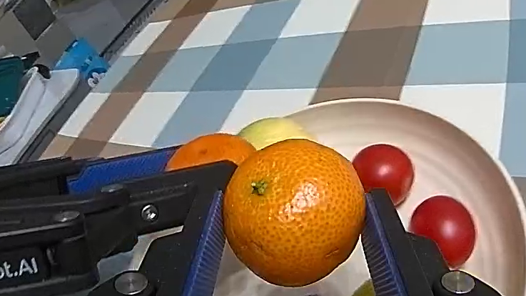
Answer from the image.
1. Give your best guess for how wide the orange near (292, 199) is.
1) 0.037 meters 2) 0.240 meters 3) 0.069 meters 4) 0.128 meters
1
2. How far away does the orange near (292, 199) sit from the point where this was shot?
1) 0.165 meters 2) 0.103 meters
2
